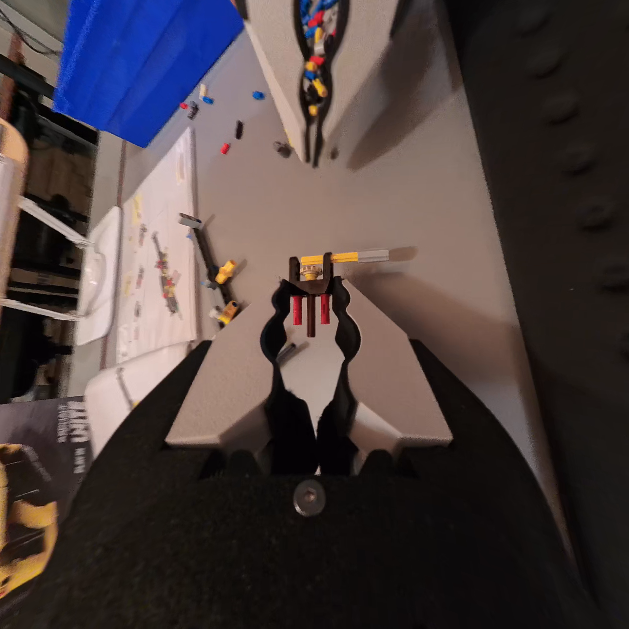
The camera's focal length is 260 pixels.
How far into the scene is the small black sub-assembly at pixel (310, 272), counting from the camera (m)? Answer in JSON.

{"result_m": 0.14}

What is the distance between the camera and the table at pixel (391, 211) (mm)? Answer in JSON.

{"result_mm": 155}

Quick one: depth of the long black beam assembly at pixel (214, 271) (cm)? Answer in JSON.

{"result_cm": 24}

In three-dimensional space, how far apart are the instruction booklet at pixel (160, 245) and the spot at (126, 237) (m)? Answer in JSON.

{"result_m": 0.13}

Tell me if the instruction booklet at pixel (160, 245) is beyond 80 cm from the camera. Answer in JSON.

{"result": false}

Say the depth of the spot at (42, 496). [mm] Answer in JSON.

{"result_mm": 306}

